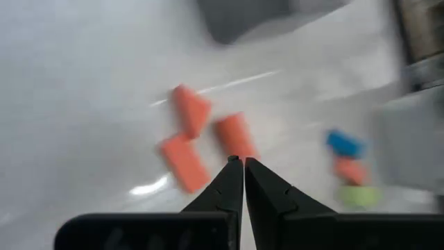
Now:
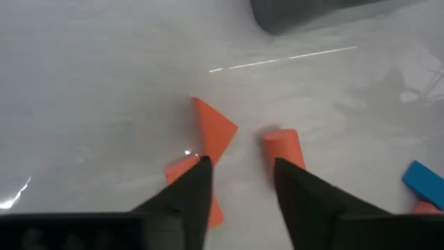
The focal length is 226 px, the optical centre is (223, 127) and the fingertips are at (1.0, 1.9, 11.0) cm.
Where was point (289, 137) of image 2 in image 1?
[239, 118]
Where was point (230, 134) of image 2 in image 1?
[206, 112]
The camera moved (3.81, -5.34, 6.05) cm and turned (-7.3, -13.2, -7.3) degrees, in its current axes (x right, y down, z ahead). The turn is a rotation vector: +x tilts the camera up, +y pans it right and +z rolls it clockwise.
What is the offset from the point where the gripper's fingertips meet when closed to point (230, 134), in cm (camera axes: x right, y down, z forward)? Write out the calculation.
In image 1: (206, 112)
Lens distortion: small
Corrected for the turn = (206, 112) rotated by (7.3, 13.2, 7.3) degrees = (262, 84)
Disparity in y = 84 - 134 = -50 px
Pixels from centre = 84 - 127 = -43 px
Depth = (focal length * move down - pixels from centre * move ahead) / disparity = (226 * (-5.34) - (-43) * 6.05) / (-50) = (-1206.84 - (-260.15)) / (-50) = -946.69 / (-50) = 18.9 cm
Right of the camera = (x - centre x) * depth / focal length = (230 - 223) * 18.9 / 226 = 0.6 cm
Down from the camera = (y - centre y) * depth / focal length = (134 - 127) * 18.9 / 226 = 0.6 cm
From the fingertips = (right, down, depth) - fingertips = (0.6, 0.6, 18.9) - (1.0, 1.9, 11.0) = (-0.4, -1.3, 7.9) cm
If I closed now, would that point be between the fingertips? no
